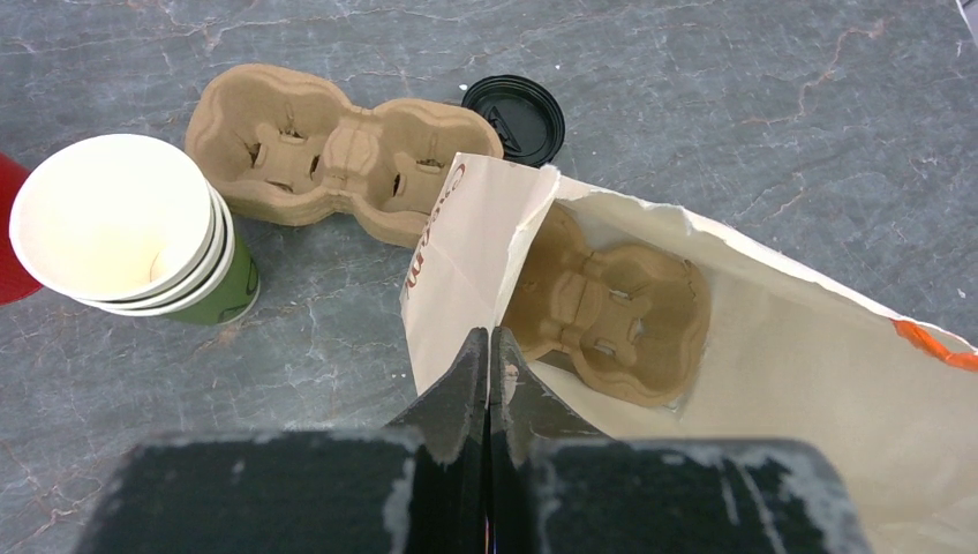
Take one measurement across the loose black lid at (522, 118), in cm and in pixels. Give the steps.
Physical size ≈ 9.2 cm
Edges: (488, 76), (553, 157)
Apparent size = sqrt((553 - 488)^2 + (157 - 76)^2) = 104 px
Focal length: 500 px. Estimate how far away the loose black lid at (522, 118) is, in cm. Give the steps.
Distance = focal length * physical size / apparent size = 500 * 9.2 / 104 = 44.2 cm
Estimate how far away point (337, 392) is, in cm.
37.4
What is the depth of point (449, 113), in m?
0.366
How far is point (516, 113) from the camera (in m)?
0.445
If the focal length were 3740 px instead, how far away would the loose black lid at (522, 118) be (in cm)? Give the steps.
Distance = focal length * physical size / apparent size = 3740 * 9.2 / 104 = 330.8 cm
